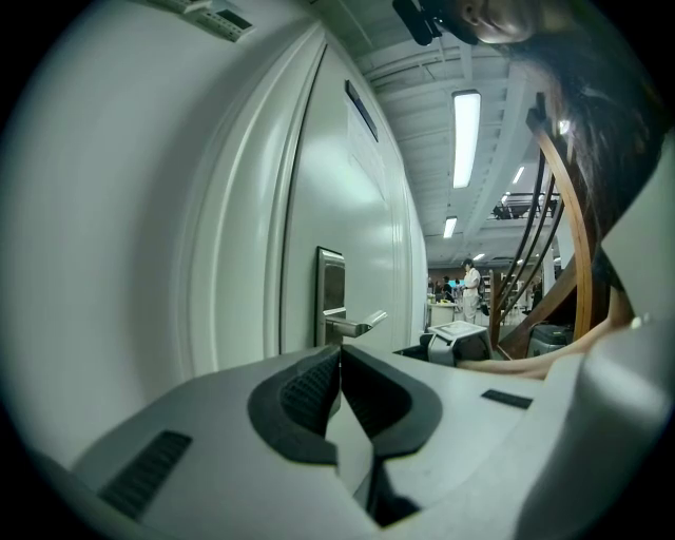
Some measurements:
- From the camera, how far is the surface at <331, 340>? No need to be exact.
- Roughly 0.25 m.
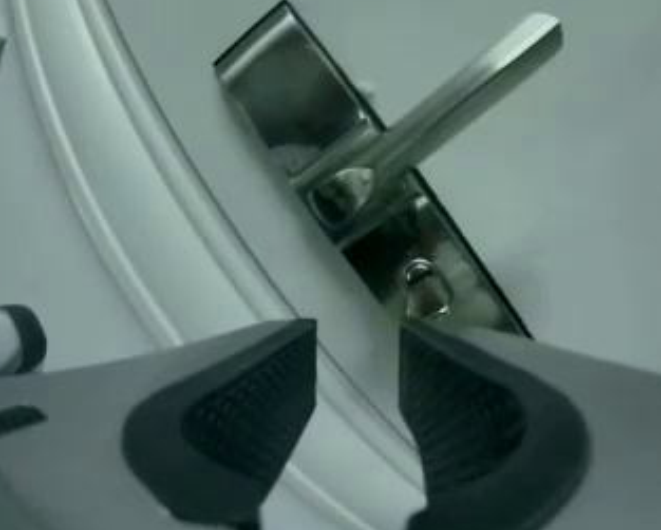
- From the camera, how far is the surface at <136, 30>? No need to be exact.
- Roughly 0.19 m.
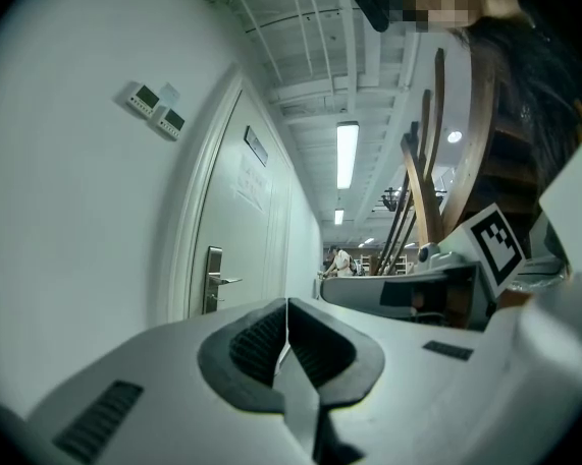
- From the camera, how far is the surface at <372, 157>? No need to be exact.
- Roughly 1.88 m.
